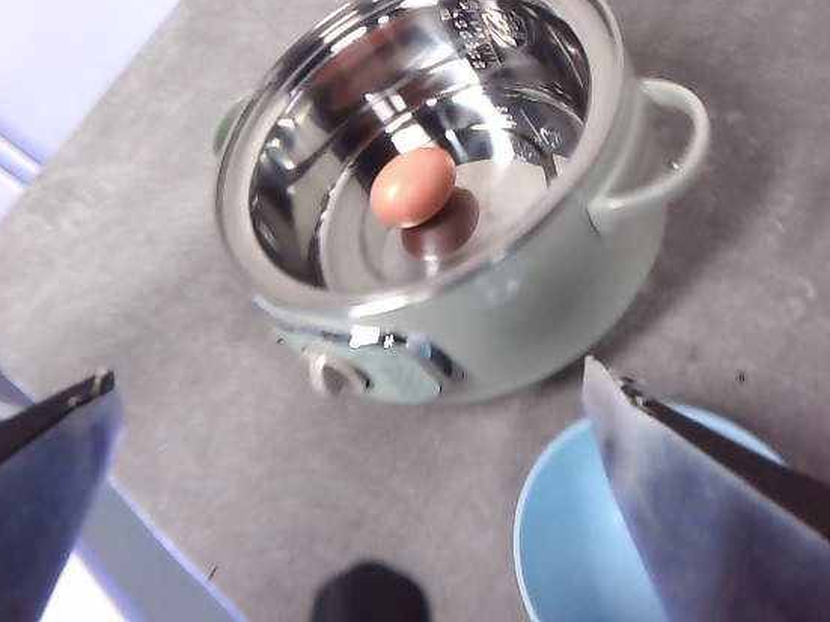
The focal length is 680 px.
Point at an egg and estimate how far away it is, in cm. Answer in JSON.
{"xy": [413, 185], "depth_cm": 40.4}
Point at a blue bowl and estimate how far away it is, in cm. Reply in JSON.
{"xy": [580, 573], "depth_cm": 32.0}
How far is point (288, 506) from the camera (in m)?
0.431
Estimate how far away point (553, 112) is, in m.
0.412
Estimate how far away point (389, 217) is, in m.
0.415
